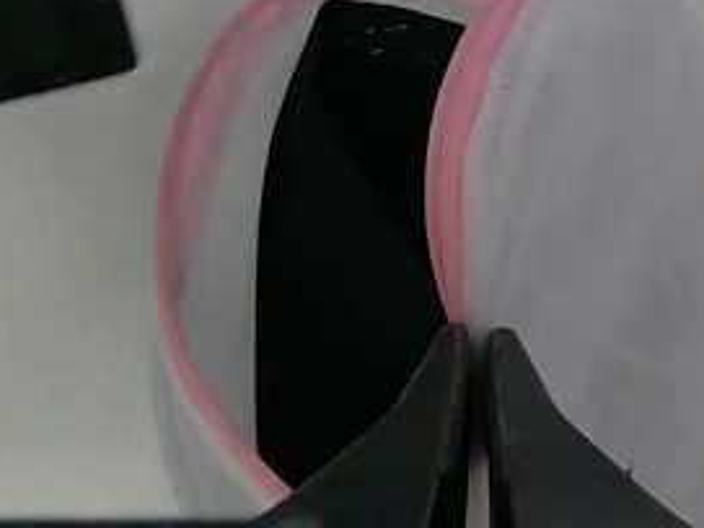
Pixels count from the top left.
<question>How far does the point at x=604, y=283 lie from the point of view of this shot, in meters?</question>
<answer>0.192 m.</answer>
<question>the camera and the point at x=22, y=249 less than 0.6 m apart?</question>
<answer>Yes.</answer>
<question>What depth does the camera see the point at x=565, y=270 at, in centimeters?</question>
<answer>I'd estimate 18.1 cm.</answer>
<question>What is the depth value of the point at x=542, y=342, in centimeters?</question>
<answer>Close to 17.4 cm.</answer>
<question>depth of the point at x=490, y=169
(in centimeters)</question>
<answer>Estimated at 16.5 cm.</answer>
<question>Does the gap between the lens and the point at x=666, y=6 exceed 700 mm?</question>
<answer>No.</answer>
